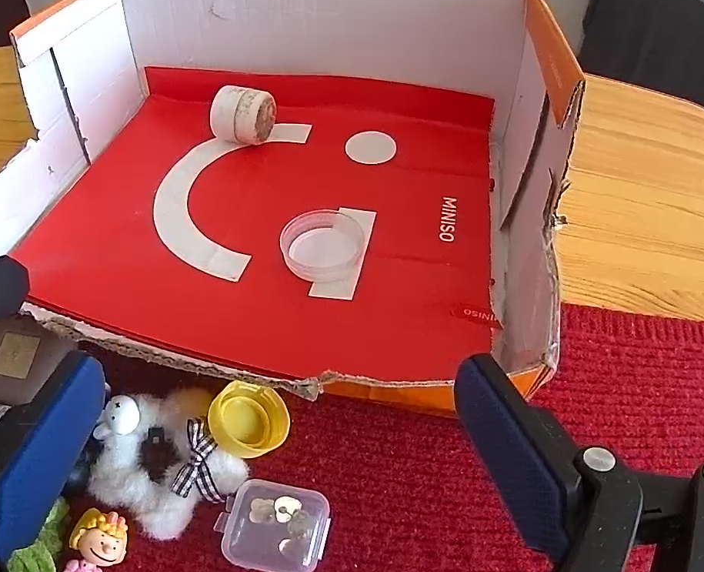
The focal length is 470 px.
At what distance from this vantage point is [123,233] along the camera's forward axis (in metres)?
0.239

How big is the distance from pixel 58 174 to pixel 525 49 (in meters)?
0.299

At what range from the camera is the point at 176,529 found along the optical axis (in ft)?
0.498

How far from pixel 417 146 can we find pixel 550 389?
0.170 meters

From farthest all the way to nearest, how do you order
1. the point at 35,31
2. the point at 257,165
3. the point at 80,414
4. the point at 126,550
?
the point at 257,165
the point at 35,31
the point at 126,550
the point at 80,414

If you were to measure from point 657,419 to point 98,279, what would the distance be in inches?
11.24

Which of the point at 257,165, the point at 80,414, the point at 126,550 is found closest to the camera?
the point at 80,414

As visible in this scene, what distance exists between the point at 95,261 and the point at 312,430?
0.144 metres

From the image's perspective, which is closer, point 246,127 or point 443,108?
point 246,127

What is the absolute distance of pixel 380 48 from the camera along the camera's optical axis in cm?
27.4

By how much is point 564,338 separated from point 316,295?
4.83 inches

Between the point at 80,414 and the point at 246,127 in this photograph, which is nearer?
the point at 80,414

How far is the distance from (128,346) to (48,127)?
0.178m

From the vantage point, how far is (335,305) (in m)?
0.216

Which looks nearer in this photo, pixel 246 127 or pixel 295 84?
pixel 246 127

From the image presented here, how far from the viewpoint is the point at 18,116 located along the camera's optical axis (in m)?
0.332

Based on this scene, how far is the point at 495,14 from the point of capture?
237 mm

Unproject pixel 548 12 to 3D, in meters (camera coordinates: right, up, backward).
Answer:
(0.100, 0.124, -0.186)

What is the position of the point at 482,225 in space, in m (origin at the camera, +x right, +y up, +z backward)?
(0.072, 0.031, -0.251)

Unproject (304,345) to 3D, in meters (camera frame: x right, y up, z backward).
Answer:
(-0.020, -0.025, -0.202)

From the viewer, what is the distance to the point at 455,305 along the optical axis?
0.698 ft

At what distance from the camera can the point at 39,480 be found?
0.069 metres

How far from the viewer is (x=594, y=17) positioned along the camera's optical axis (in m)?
0.982
